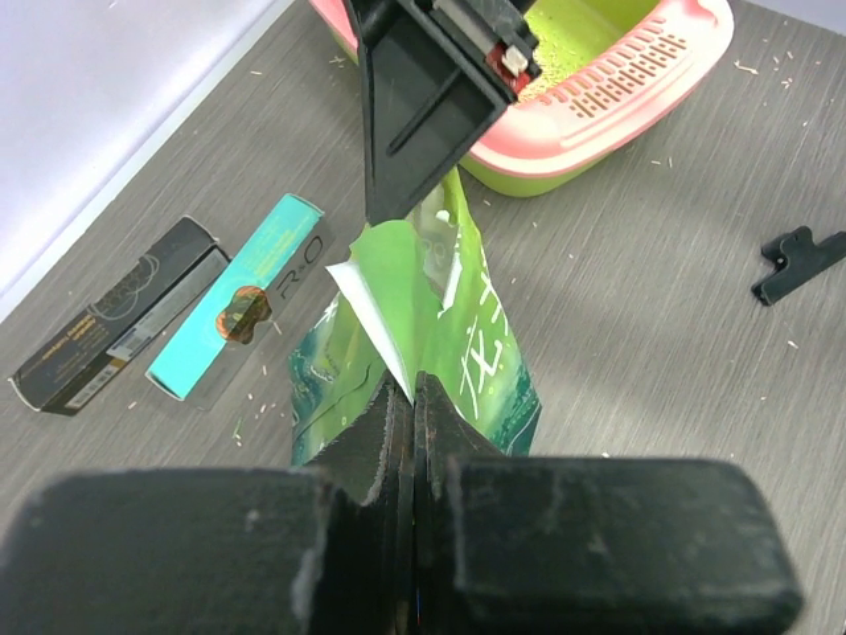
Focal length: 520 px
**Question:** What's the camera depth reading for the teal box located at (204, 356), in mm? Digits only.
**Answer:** 397

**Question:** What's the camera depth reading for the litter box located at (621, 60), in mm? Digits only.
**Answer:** 423

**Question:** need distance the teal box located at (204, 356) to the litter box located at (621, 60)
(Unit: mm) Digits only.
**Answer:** 411

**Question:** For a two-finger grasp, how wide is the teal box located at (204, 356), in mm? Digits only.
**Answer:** 60

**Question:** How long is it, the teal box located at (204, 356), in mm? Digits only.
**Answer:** 186

